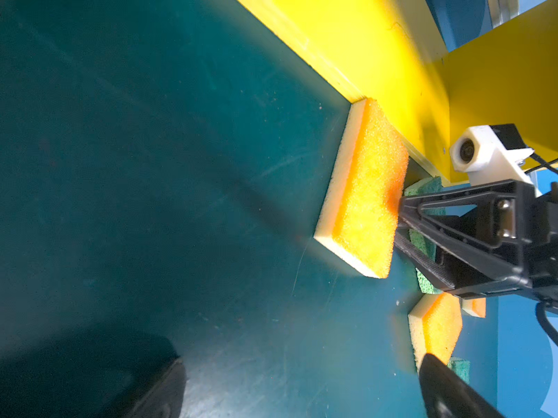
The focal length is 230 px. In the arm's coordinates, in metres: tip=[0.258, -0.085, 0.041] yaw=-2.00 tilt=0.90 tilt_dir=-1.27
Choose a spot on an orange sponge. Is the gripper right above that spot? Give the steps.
Orange sponge: at (435, 317)
Spot straight below the gripper: (250, 343)
Gap right in the picture ≈ 0.212 m
Gap up in the picture ≈ -0.021 m (measured in the arm's xy plane; from this camera angle, the point appears above the landing spot)
Picture right, in the arm's axes = (cos(yaw), sin(yaw)) = (cos(-2.00), sin(-2.00)) = (-0.416, -0.909)
Picture up, in the arm's axes = (-sin(yaw), cos(yaw)) = (0.909, -0.416)
Move = gap right × picture right + gap up × picture up = 0.212 × (-0.416, -0.909) + (-0.021) × (0.909, -0.416) = (-0.107, -0.184) m
Target = tip + move = (0.258, -0.085) + (-0.107, -0.184) = (0.151, -0.269) m
Distance to move = √((-0.107)² + (-0.184)²) = 0.213 m
Lined up (within 0.02 m)? 0.213 ≥ 0.02, so no
